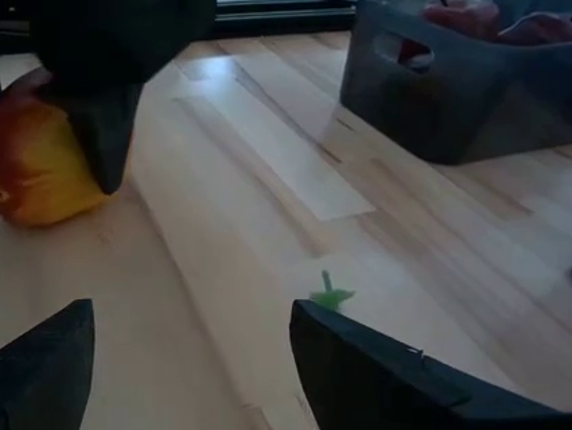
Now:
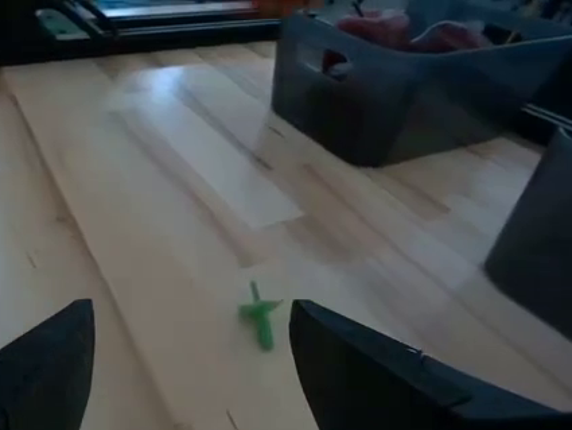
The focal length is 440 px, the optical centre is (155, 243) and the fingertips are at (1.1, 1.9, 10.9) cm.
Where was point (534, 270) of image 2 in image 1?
out of view
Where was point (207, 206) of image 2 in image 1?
[276, 196]
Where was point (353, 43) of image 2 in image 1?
[437, 33]
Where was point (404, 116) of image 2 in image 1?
[488, 111]
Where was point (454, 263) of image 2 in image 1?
[536, 268]
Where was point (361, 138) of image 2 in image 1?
[438, 133]
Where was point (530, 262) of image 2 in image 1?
out of view
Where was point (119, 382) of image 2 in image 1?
[189, 362]
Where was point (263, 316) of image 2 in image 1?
[336, 305]
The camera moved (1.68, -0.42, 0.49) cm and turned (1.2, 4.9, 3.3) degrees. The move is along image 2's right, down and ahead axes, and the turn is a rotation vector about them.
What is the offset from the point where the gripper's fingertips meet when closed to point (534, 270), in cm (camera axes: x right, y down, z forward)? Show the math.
In image 1: out of view, so can't triangulate
Estimated depth ~ 20.9 cm
Right of the camera ~ 18.3 cm
Down from the camera ~ 1.3 cm
Offset = (right, down, depth) - fingertips = (18.3, 1.3, 20.9) - (1.1, 1.9, 10.9) = (17.2, -0.6, 10.0) cm
Between the fingers? no
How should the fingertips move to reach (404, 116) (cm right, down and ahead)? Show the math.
In image 1: (488, 111)
Lens distortion: small, but the parallax is too slight for a reliable depth
Estimated depth ~ 28.9 cm
Right of the camera ~ 16.5 cm
Down from the camera ~ -8.4 cm
Offset = (right, down, depth) - fingertips = (16.5, -8.4, 28.9) - (1.1, 1.9, 10.9) = (15.4, -10.3, 18.0) cm
Between the fingers? no
